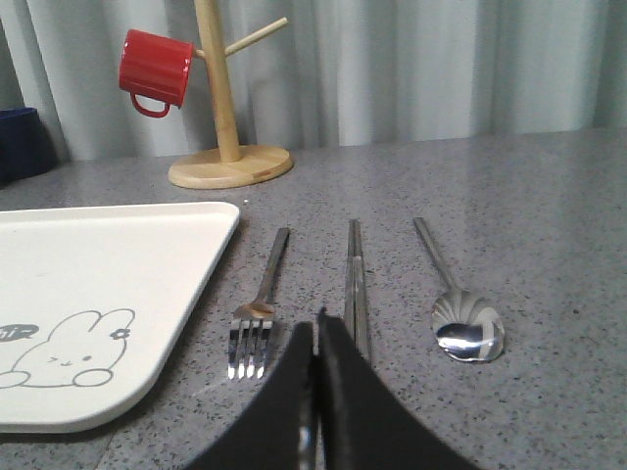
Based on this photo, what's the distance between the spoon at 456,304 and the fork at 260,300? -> 12.1 cm
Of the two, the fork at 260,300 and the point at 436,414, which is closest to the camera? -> the point at 436,414
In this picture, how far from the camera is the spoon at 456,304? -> 28.8 cm
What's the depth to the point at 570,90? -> 61.6 cm
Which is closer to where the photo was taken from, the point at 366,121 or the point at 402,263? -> the point at 402,263
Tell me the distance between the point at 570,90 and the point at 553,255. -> 37.0 cm
